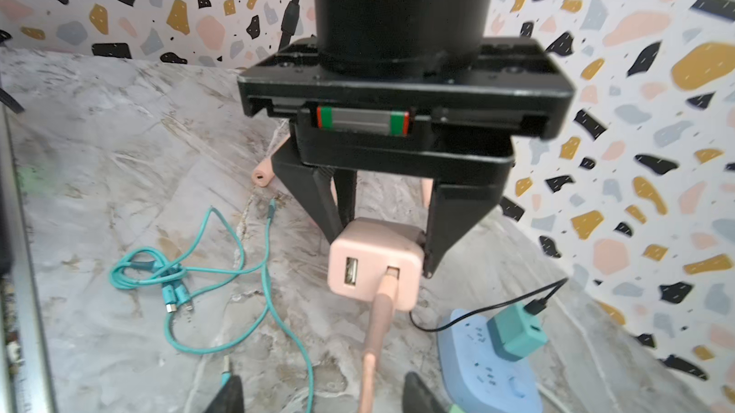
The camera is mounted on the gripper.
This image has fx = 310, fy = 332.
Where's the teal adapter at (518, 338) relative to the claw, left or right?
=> right
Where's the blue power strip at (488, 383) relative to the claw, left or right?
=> right
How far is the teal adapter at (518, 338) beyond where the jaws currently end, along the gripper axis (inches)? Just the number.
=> 6.4
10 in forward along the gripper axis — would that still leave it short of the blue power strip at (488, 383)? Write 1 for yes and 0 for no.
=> 0
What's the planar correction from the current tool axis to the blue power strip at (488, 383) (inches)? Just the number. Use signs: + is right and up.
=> [6.2, -7.1]
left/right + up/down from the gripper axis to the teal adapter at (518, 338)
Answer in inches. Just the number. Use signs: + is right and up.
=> [7.5, -5.9]
